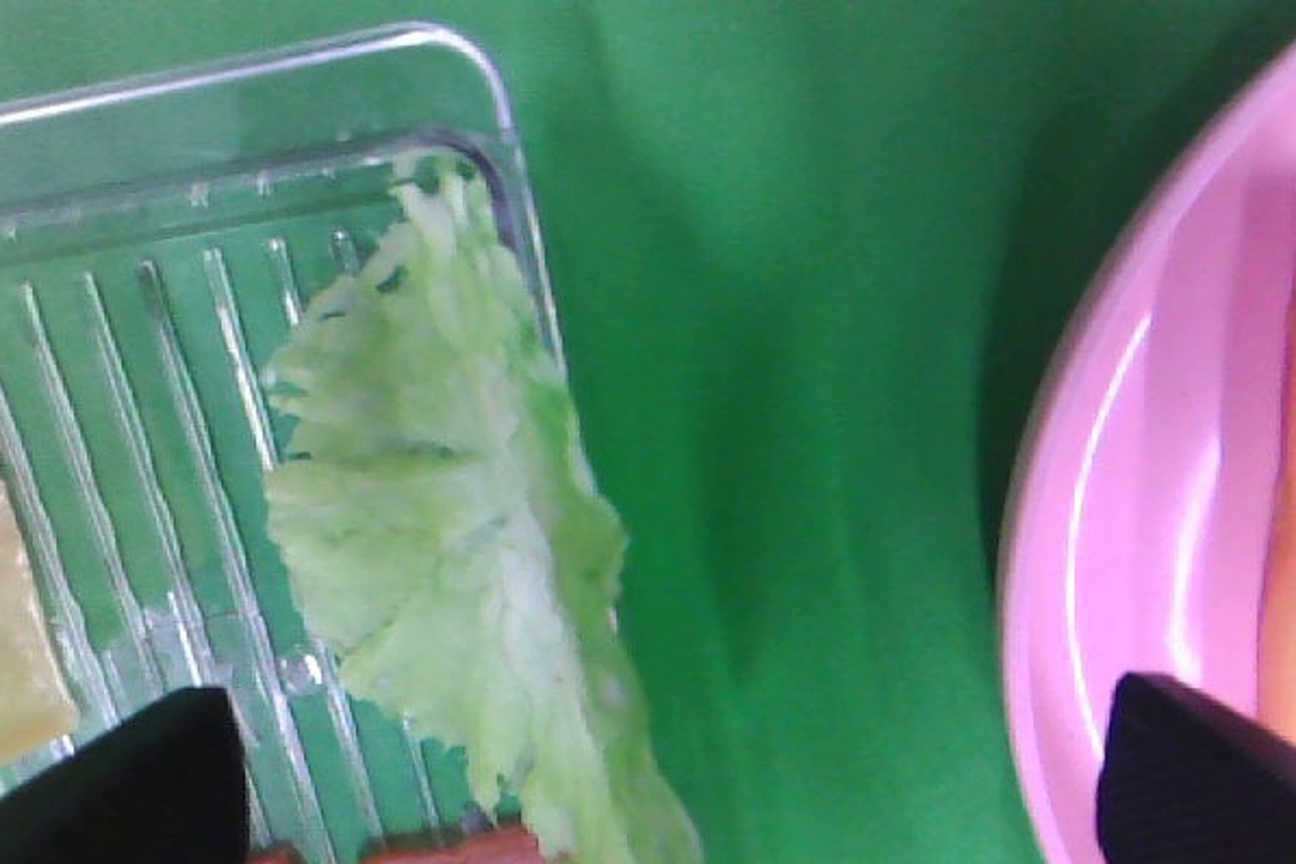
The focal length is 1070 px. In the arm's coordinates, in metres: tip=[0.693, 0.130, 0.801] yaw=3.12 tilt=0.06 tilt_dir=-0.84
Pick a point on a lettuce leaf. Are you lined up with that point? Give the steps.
Lettuce leaf: pixel (450, 541)
Spot straight below the gripper: (679, 530)
Offset right in the picture ≈ -0.037 m
Offset up in the picture ≈ 0.003 m
Picture right, in the arm's axes = (cos(yaw), sin(yaw)) = (cos(3.12), sin(3.12)) = (-1.000, 0.022)
Picture up, in the arm's axes = (-sin(yaw), cos(yaw)) = (-0.022, -1.000)
Move = offset right × picture right + offset up × picture up = -0.037 × (-1.000, 0.022) + 0.003 × (-0.022, -1.000) = (0.037, -0.004) m
Target = tip + move = (0.693, 0.130) + (0.037, -0.004) = (0.730, 0.126) m
Distance to move = √(0.037² + (-0.004)²) = 0.037 m
Lined up (within 0.02 m)? 0.037 ≥ 0.02, so no
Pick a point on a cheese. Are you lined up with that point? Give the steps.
Cheese: pixel (27, 704)
Spot straight below the gripper: (679, 530)
Offset right in the picture ≈ -0.115 m
Offset up in the picture ≈ -0.033 m
Picture right, in the arm's axes = (cos(yaw), sin(yaw)) = (cos(3.12), sin(3.12)) = (-1.000, 0.022)
Picture up, in the arm's axes = (-sin(yaw), cos(yaw)) = (-0.022, -1.000)
Move = offset right × picture right + offset up × picture up = -0.115 × (-1.000, 0.022) + (-0.033) × (-0.022, -1.000) = (0.116, 0.030) m
Target = tip + move = (0.693, 0.130) + (0.116, 0.030) = (0.809, 0.160) m
Distance to move = √(0.116² + 0.030²) = 0.120 m
Lined up (within 0.02 m)? 0.120 ≥ 0.02, so no
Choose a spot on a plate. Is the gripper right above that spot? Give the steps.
Plate: pixel (1140, 500)
Spot straight below the gripper: (679, 530)
Offset right in the picture ≈ 0.075 m
Offset up in the picture ≈ 0.012 m
Picture right, in the arm's axes = (cos(yaw), sin(yaw)) = (cos(3.12), sin(3.12)) = (-1.000, 0.022)
Picture up, in the arm's axes = (-sin(yaw), cos(yaw)) = (-0.022, -1.000)
Move = offset right × picture right + offset up × picture up = 0.075 × (-1.000, 0.022) + 0.012 × (-0.022, -1.000) = (-0.075, -0.010) m
Target = tip + move = (0.693, 0.130) + (-0.075, -0.010) = (0.618, 0.120) m
Distance to move = √((-0.075)² + (-0.010)²) = 0.076 m
Lined up (within 0.02 m)? 0.076 ≥ 0.02, so no
